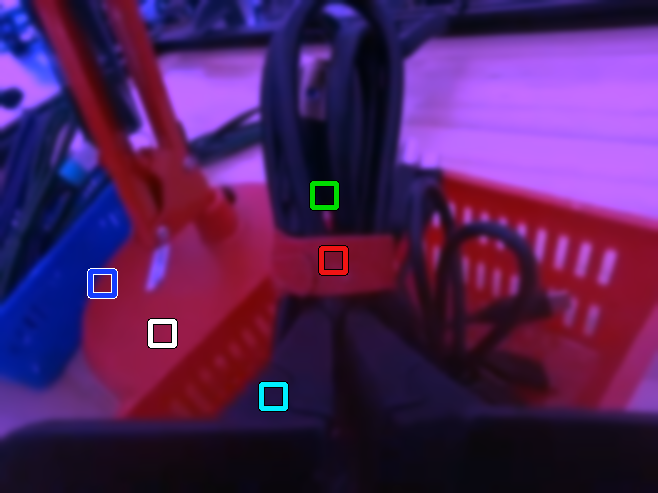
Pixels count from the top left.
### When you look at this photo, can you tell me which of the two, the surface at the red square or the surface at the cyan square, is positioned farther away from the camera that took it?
The surface at the red square

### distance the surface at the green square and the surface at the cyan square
5.9 centimeters

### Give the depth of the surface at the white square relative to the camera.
20.6 centimeters

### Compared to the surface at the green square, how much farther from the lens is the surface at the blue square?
13.6 centimeters

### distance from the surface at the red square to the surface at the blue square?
19.5 centimeters

